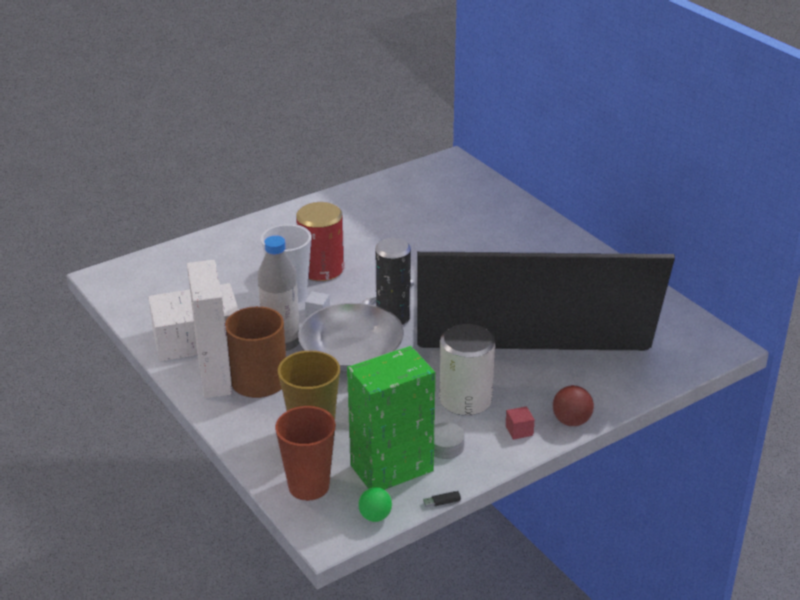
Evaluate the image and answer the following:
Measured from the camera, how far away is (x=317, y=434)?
1.655 meters

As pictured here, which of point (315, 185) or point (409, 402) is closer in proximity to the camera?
point (409, 402)

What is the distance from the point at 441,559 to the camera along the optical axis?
2.655 metres

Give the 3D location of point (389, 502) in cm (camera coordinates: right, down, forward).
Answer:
(-1.3, 25.3, 160.0)

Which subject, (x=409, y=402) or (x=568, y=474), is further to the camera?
(x=568, y=474)

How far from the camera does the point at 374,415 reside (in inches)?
62.28

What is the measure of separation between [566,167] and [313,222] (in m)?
0.463

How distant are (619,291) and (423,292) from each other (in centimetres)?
27.4

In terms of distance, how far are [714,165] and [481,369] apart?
47.3cm

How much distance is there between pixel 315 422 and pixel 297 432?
0.091 ft

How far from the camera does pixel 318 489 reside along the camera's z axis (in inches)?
64.49

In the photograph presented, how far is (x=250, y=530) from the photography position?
272.5cm

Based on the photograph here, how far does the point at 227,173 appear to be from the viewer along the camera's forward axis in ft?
13.107

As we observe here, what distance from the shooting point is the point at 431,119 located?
14.090ft

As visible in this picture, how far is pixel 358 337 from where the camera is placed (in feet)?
6.328

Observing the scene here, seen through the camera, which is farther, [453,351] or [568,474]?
[568,474]

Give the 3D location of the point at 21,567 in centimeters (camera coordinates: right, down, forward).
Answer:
(-78.0, 55.1, 263.9)

